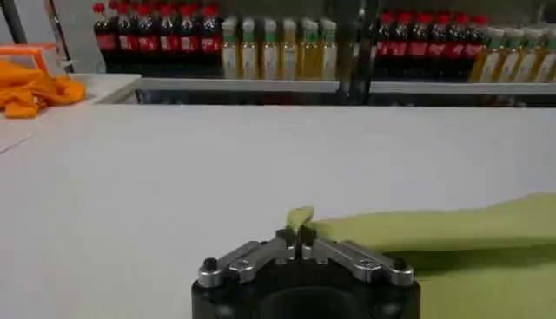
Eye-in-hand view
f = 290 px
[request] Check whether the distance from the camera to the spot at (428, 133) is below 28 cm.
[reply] no
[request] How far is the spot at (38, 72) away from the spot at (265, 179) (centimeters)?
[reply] around 55.3 cm
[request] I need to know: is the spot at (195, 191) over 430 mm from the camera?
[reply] no
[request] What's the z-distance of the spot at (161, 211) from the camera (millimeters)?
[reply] around 283 mm
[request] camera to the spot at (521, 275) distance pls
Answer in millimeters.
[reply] around 221 mm
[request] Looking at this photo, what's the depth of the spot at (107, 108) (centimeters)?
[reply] around 54.4 cm
